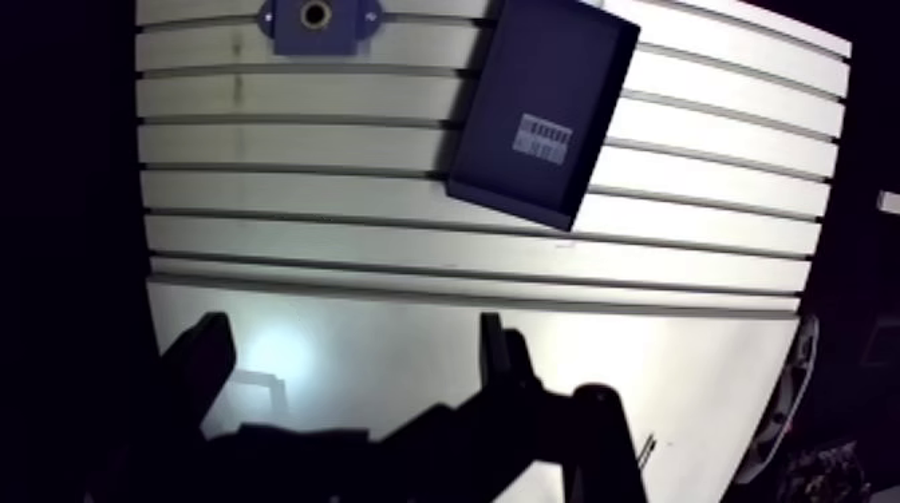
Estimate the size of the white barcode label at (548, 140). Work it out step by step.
Actual span ≈ 5.0 cm
Edge pixels: (517, 131), (567, 147)
Apparent span = √((567 - 517)² + (147 - 131)²) = 52 px
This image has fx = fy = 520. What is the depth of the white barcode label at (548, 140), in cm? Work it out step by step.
Distance from the camera = focal length · actual span / apparent span = 520 · 5.0 / 52 = 50.0 cm
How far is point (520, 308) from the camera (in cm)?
52.9
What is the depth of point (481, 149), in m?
0.472
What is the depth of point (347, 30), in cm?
41.3
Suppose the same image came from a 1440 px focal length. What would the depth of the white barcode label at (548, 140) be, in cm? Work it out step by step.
Distance from the camera = focal length · actual span / apparent span = 1440 · 5.0 / 52 = 138.5 cm
